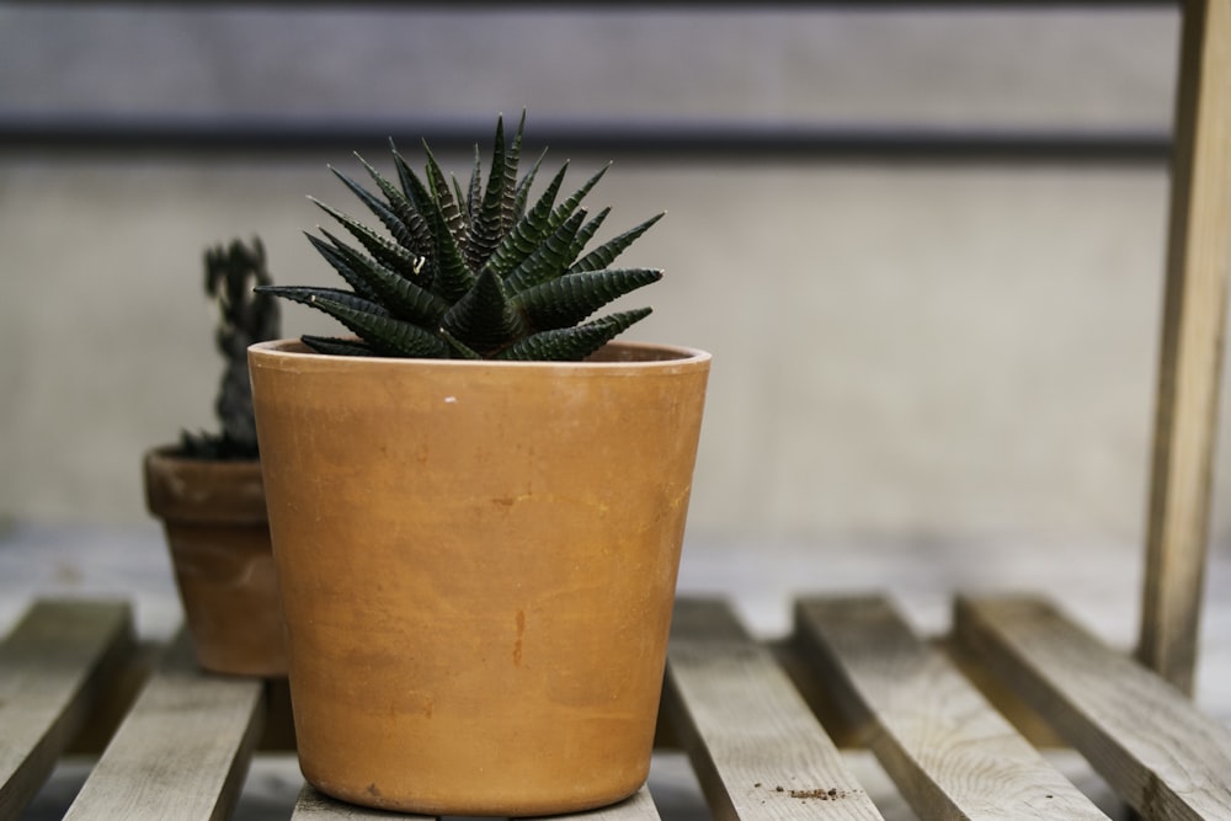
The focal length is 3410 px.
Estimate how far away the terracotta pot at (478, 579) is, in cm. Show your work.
Endpoints: (478, 361), (478, 815)
Physical size ≈ 12.5 cm
Size in the image = 815 − 361 = 454 px
Distance = focal length × physical size ÷ size in the image = 3410 × 12.5 ÷ 454 = 93.9 cm
